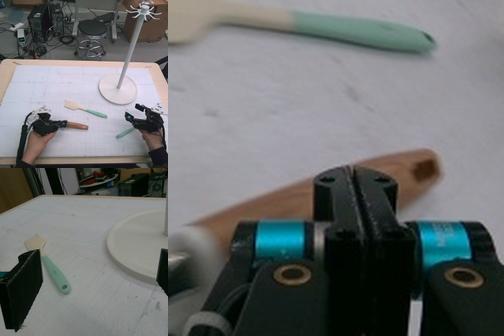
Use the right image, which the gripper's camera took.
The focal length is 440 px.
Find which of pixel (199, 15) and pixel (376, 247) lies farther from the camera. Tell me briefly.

That would be pixel (199, 15).

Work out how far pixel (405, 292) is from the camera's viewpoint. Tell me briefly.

About 7.6 centimetres.

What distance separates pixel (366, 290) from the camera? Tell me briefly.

7.7 centimetres, roughly.

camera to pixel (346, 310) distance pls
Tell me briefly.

7.5 centimetres, roughly.

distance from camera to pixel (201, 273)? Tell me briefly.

It's roughly 10.6 centimetres from the lens.

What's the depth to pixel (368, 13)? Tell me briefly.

About 25.6 centimetres.

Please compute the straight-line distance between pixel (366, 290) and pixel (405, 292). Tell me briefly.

They're about 0.7 centimetres apart.

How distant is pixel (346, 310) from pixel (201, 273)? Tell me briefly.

About 4.6 centimetres, straight-line.

